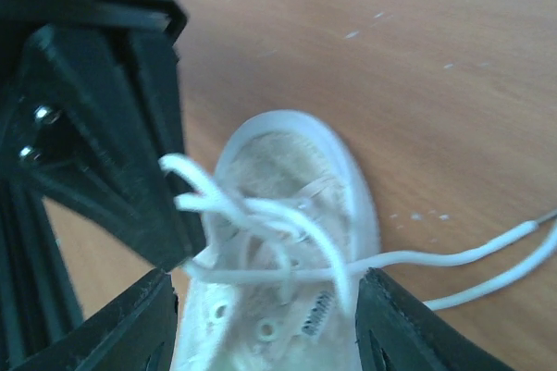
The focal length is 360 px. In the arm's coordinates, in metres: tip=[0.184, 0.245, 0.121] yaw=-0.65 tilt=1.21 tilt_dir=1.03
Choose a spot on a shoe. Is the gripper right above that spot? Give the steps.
Shoe: at (296, 327)
Spot straight below the gripper: (306, 353)
Offset right in the image ≈ -0.002 m
Offset up in the image ≈ 0.008 m
Image right, in the arm's axes = (cos(yaw), sin(yaw)) = (cos(-0.65), sin(-0.65)) = (0.796, -0.605)
Image up, in the arm's axes = (-sin(yaw), cos(yaw)) = (0.605, 0.796)
Move = offset right × image right + offset up × image up = -0.002 × (0.796, -0.605) + 0.008 × (0.605, 0.796) = (0.003, 0.008) m
Goal = tip + move = (0.184, 0.245) + (0.003, 0.008) = (0.187, 0.253) m
Length of the move = √(0.003² + 0.008²) = 0.009 m
Lined up (within 0.02 m)? 0.009 < 0.02, so yes
